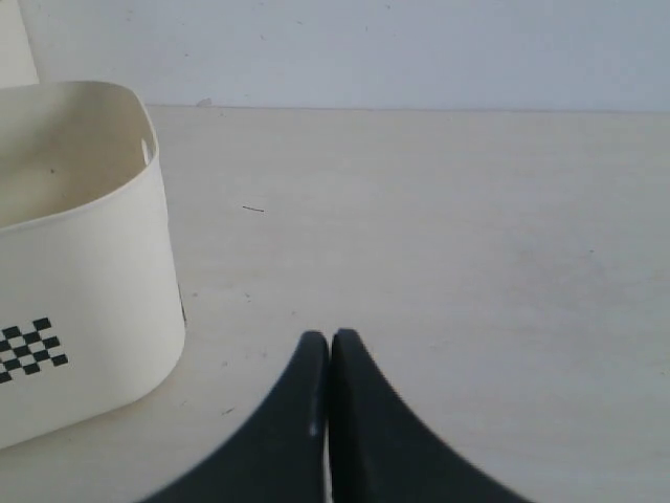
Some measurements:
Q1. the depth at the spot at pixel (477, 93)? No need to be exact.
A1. 628 mm

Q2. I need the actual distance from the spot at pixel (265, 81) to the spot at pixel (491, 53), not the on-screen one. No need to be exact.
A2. 270 mm

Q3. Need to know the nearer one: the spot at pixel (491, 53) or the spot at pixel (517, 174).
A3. The spot at pixel (517, 174)

